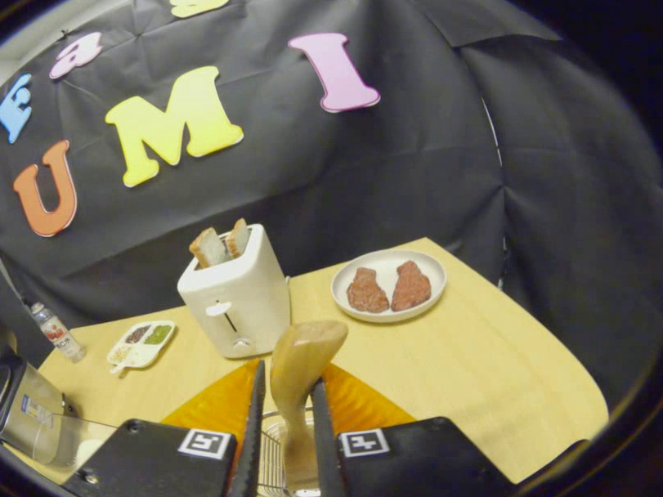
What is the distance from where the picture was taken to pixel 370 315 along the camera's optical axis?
37.5cm

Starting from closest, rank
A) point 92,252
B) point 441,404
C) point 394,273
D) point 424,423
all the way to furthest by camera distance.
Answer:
point 424,423, point 441,404, point 394,273, point 92,252

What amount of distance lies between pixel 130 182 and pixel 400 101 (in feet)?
2.624

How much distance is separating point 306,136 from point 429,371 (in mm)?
622

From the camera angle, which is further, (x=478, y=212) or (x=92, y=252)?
(x=478, y=212)

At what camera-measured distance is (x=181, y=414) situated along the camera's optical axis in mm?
70

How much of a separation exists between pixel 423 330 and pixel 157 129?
79.6cm

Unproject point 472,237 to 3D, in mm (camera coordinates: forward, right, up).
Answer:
(805, 485, 46)

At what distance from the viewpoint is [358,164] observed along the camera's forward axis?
2.188 ft

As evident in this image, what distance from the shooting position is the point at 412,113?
0.636 meters

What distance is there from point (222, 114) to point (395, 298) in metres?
0.633

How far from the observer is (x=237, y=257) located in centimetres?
36.9

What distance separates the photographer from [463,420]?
0.192 metres

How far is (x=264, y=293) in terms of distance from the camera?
1.129ft

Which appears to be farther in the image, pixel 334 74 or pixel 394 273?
pixel 334 74

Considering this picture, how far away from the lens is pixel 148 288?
0.639 m

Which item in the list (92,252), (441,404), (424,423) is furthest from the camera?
(92,252)

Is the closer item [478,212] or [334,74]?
[334,74]

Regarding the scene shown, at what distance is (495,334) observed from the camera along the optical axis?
11.45 inches

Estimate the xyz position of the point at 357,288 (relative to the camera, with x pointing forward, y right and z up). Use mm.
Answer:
(460, 47, -78)

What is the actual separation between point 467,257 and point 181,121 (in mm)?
997

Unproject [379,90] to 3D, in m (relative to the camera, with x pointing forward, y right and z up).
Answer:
(0.603, 0.157, 0.495)

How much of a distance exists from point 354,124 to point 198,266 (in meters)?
0.551
